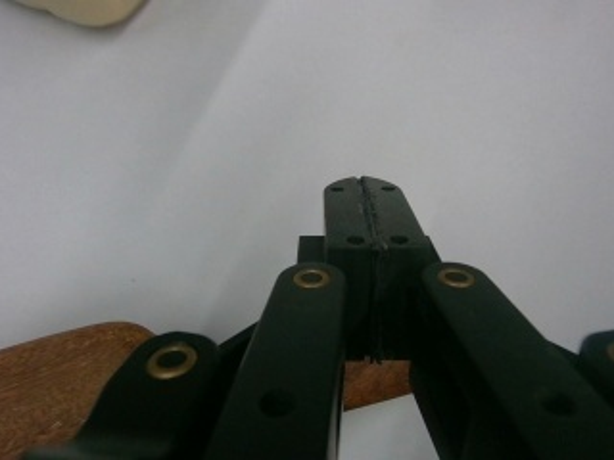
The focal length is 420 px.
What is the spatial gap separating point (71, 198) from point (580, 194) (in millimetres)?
218

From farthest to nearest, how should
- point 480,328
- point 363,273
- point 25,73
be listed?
point 25,73 → point 363,273 → point 480,328

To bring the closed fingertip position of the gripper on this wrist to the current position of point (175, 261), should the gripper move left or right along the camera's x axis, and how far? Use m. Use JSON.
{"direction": "left", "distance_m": 0.063}

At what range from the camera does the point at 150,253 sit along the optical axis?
17.1cm

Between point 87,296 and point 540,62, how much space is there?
0.227m

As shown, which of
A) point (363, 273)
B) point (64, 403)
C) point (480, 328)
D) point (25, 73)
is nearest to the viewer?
point (480, 328)

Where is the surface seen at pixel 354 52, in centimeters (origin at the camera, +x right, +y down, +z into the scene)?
(2.2, -8.4, 19.5)

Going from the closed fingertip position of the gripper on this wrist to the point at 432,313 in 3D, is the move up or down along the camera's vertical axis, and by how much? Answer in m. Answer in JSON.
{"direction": "down", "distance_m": 0.019}

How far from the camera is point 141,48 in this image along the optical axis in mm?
196

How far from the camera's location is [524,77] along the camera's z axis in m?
0.191

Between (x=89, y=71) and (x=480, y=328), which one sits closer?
(x=480, y=328)

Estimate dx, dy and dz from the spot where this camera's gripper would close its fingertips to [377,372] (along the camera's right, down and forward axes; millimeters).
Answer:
(12, 50, 25)

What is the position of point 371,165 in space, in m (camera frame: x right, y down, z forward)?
(0.028, -0.028, 0.181)

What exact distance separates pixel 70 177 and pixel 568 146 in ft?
0.720

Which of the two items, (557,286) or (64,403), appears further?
(557,286)

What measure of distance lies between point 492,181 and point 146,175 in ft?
0.489

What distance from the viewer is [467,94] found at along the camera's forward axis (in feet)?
0.621

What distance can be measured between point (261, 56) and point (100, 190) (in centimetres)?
9.3

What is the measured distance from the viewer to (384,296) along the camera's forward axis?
3.32 inches

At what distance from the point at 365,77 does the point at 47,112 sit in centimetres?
14.2

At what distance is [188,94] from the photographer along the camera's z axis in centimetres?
19.0

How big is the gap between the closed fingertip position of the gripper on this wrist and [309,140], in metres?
0.085

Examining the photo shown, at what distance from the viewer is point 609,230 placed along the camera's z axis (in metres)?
0.173

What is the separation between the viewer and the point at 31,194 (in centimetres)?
17.8

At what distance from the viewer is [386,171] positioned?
18.0 cm

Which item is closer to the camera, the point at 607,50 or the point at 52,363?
the point at 52,363

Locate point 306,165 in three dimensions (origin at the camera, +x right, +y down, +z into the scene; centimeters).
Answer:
(0.0, -2.8, 18.1)
